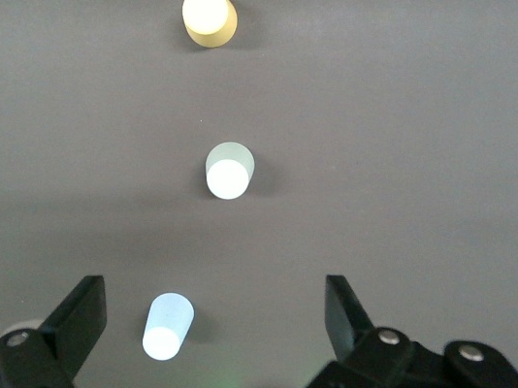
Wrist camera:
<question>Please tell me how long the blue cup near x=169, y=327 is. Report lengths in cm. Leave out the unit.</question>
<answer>10.5</answer>
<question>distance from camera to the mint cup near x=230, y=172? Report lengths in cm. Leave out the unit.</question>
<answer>49.0</answer>
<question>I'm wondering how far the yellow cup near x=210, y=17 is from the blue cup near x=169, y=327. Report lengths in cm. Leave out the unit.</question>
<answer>45.0</answer>
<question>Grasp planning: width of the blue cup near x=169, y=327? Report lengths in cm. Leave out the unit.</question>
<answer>6.6</answer>
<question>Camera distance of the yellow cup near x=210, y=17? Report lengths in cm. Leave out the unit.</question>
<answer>46.7</answer>
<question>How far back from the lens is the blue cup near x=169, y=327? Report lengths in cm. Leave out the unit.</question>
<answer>56.9</answer>
